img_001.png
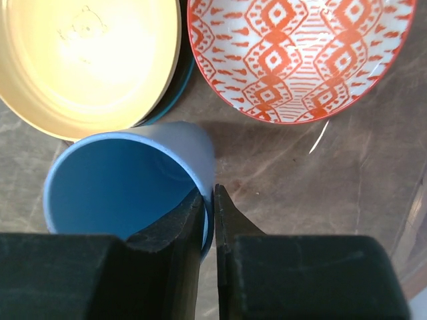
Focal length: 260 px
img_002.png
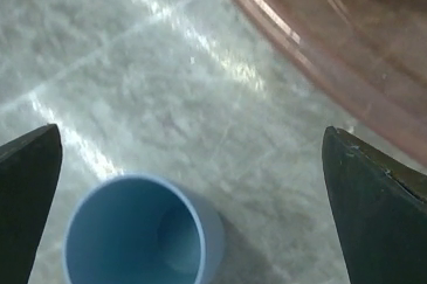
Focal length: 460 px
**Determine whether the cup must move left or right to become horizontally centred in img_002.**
right

